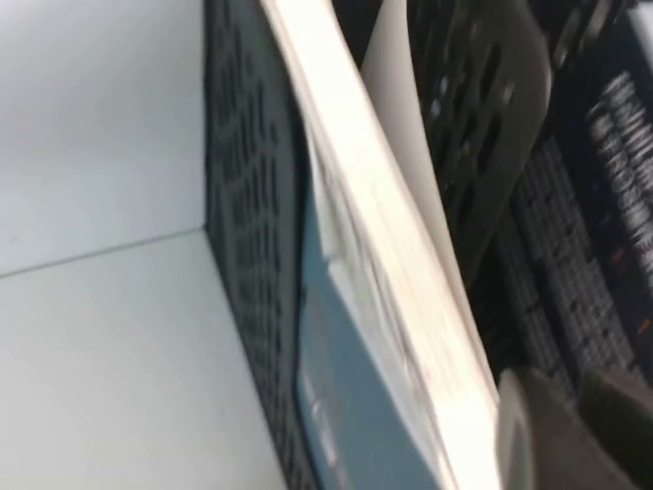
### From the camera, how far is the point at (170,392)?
~16.4 in

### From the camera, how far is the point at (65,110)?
~11.7 in

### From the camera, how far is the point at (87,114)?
~12.1 in

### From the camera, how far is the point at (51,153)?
~12.8 in

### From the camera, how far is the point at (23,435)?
~15.3 in

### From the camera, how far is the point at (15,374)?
~15.7 in

